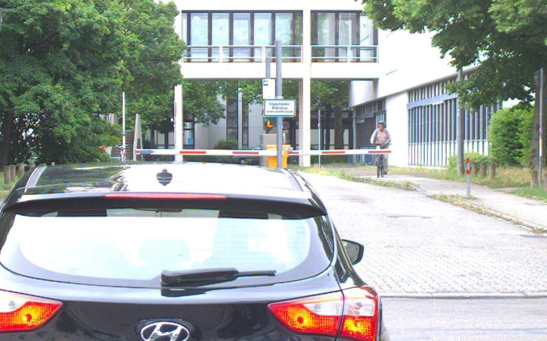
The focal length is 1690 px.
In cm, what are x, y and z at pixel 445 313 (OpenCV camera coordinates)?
(161, 134, 1602)

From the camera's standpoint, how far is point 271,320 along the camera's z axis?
5811mm

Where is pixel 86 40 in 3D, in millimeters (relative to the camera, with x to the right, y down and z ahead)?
(-5725, -3968, 51605)

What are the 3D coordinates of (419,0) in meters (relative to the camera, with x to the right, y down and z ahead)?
(3.67, -4.25, 42.63)

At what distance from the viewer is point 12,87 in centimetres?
5075

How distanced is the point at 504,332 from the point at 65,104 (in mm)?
36602

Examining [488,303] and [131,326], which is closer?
[131,326]

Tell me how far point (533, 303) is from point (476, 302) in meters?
0.57

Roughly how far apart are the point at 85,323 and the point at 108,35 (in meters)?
45.6

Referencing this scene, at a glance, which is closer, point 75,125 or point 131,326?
point 131,326

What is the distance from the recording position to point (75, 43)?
5401cm

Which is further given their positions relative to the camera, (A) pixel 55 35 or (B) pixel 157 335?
(A) pixel 55 35

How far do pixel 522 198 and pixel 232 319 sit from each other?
30.3 m

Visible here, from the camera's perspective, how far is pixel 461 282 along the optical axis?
19.2m

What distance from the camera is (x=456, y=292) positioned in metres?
18.4

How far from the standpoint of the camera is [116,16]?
5099cm

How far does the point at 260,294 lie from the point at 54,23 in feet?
147

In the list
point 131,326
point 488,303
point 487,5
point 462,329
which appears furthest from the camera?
point 487,5

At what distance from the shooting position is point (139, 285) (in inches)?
246

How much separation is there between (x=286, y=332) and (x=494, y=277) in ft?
46.4

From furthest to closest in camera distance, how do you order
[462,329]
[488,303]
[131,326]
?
1. [488,303]
2. [462,329]
3. [131,326]

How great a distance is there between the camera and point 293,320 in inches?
228

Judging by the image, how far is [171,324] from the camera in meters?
5.73
